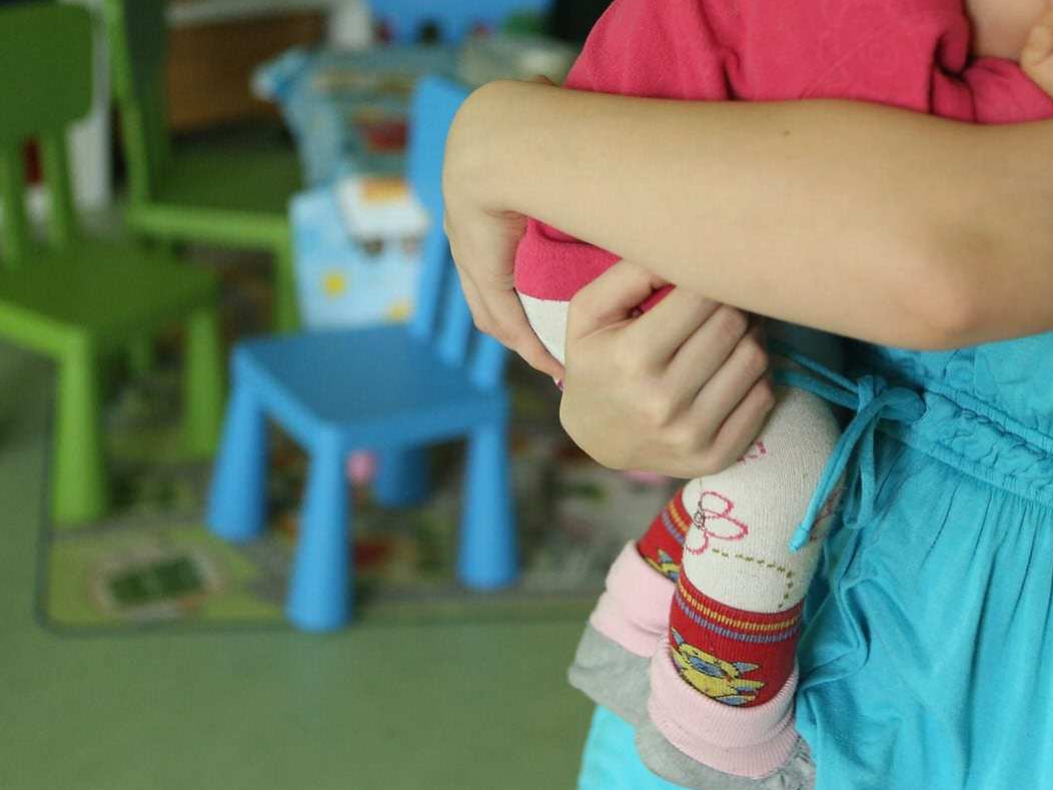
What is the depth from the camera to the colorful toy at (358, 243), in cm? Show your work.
Opposite edges: (355, 176), (355, 327)
Real size across the view ≈ 29.2 cm
Apparent size = 327 - 176 = 151 px
Focal length ≈ 1640 px
Distance from the camera = focal length · real size / apparent size = 1640 · 29.2 / 151 = 317.1 cm
